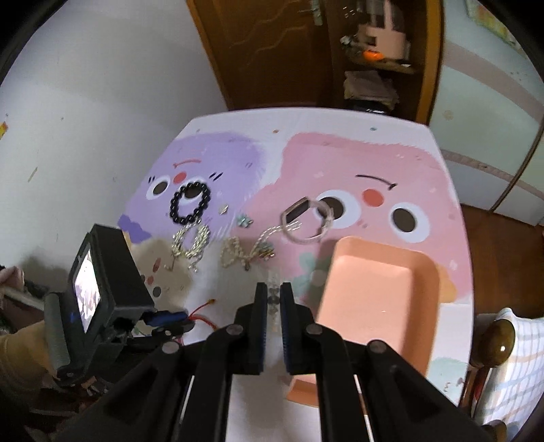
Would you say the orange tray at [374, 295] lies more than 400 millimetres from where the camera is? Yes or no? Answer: no
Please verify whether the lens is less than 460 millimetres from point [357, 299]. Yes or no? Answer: yes
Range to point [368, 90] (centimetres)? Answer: 81.6 centimetres
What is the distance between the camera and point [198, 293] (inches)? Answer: 10.4 inches
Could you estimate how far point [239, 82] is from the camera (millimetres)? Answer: 1257 millimetres
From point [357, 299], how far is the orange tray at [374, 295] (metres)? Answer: 0.022 metres
